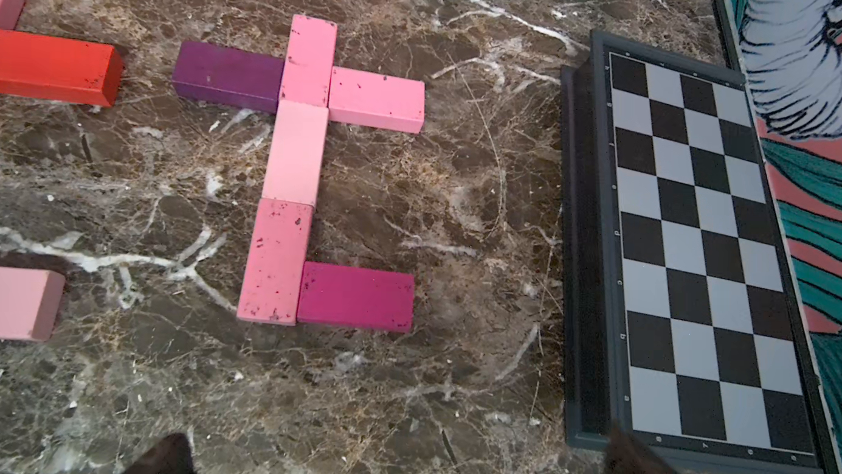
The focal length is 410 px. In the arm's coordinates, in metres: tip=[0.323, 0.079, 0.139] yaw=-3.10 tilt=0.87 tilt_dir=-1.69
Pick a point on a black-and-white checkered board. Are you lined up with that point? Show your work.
Black-and-white checkered board: pixel (714, 387)
Going straight down, the gripper lands at: (350, 422)
Gap right in the image: about 0.194 m
Gap up in the image: about 0.018 m
Image right, in the arm's axes = (cos(yaw), sin(yaw)) = (cos(-3.10), sin(-3.10)) = (-0.999, -0.042)
Image up, in the arm's axes = (-sin(yaw), cos(yaw)) = (0.042, -0.999)
Move = gap right * image right + gap up * image up = 0.194 * (-0.999, -0.042) + 0.018 * (0.042, -0.999) = (-0.193, -0.026) m
New position = tip + move = (0.323, 0.079) + (-0.193, -0.026) = (0.130, 0.053) m
Length of the move = sqrt((-0.193)^2 + (-0.026)^2) = 0.195 m
Lined up (within 0.02 m)? 0.195 >= 0.02, so no
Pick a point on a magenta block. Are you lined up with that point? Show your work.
Magenta block: pixel (346, 296)
Going straight down, the gripper lands at: (350, 422)
Gap right in the image: about -0.007 m
Gap up in the image: about 0.057 m
Image right, in the arm's axes = (cos(yaw), sin(yaw)) = (cos(-3.10), sin(-3.10)) = (-0.999, -0.042)
Image up, in the arm's axes = (-sin(yaw), cos(yaw)) = (0.042, -0.999)
Move = gap right * image right + gap up * image up = -0.007 * (-0.999, -0.042) + 0.057 * (0.042, -0.999) = (0.009, -0.057) m
New position = tip + move = (0.323, 0.079) + (0.009, -0.057) = (0.332, 0.022) m
Length of the move = sqrt(0.009^2 + (-0.057)^2) = 0.058 m
Lined up (within 0.02 m)? 0.058 >= 0.02, so no
